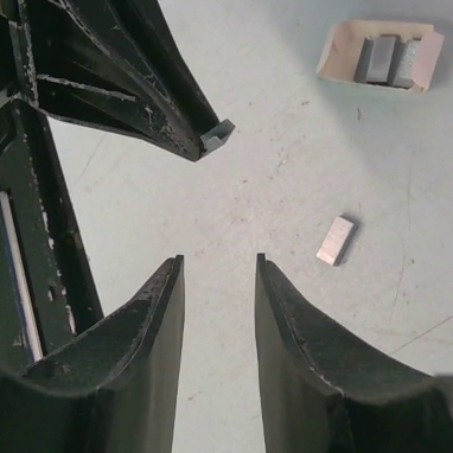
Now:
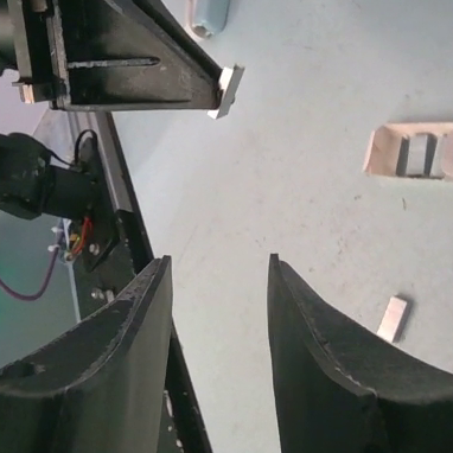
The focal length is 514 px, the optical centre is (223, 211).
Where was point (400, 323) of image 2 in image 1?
[343, 246]
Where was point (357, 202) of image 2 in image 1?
[305, 108]
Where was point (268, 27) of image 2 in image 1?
out of view
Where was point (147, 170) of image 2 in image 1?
hidden
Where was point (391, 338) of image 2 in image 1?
[333, 263]
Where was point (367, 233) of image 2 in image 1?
[313, 144]
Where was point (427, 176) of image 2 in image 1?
[390, 84]
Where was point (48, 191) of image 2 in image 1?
out of view
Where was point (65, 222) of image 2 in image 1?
out of view
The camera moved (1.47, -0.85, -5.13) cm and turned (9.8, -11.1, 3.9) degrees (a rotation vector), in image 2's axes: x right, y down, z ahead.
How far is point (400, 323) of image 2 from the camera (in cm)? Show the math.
In image 1: (343, 246)
Lens distortion: small
Without the rotation = (343, 246) rotated by (-9.8, 11.1, -3.9) degrees = (465, 329)
Parallax in x = 465 − 400 = 65 px
Pixels from centre = 465 − 223 = 242 px
Depth = (focal length × move right − pixels from centre × move ahead) ÷ parallax = (514 × 1.47 − 242 × (-5.13)) ÷ 65 = (755.58 − (-1241.46)) ÷ 65 = 1997.04 ÷ 65 = 30.7 cm
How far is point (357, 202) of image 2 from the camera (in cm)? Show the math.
In image 1: (305, 108)
Lens distortion: small
Without the rotation = (305, 108) rotated by (-9.8, 11.1, -3.9) degrees = (404, 186)
Parallax in x = 404 − 357 = 47 px
Pixels from centre = 404 − 223 = 181 px
Depth = (focal length × move right − pixels from centre × move ahead) ÷ parallax = (514 × 1.47 − 181 × (-5.13)) ÷ 47 = (755.58 − (-928.53)) ÷ 47 = 1684.11 ÷ 47 = 35.8 cm
